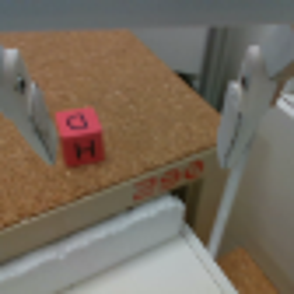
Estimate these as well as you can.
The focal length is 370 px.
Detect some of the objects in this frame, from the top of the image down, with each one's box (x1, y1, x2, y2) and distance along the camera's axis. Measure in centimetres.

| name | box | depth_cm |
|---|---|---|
| red letter cube | [56, 108, 105, 168] | 31.4 |
| white open drawer | [63, 228, 238, 294] | 39.0 |

